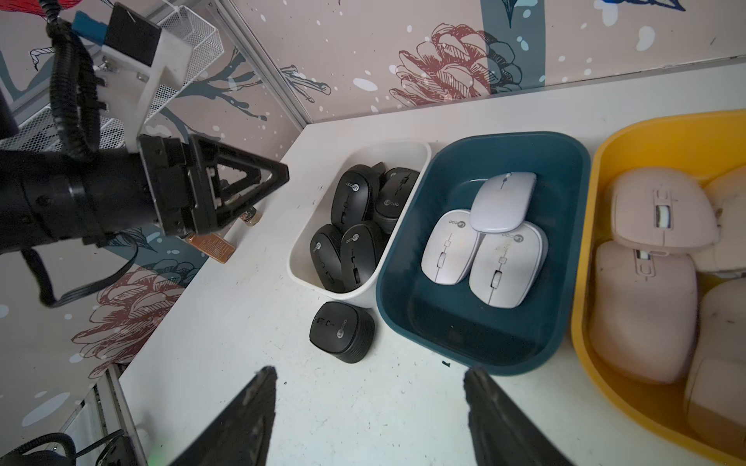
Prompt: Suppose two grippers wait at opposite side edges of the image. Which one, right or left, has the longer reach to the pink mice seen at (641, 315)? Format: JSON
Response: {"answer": "left"}

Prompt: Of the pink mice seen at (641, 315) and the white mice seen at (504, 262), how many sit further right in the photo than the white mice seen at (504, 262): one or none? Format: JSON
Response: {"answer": "one"}

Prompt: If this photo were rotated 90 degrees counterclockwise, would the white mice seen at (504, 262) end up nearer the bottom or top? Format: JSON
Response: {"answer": "top"}

